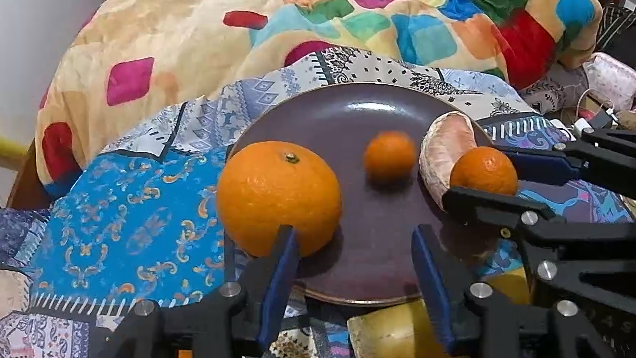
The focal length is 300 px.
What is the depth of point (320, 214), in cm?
13.9
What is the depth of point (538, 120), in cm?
26.5
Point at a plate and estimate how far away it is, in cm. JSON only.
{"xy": [356, 107], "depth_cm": 25.6}
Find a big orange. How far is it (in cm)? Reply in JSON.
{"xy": [280, 198], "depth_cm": 13.0}
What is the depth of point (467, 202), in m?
0.131
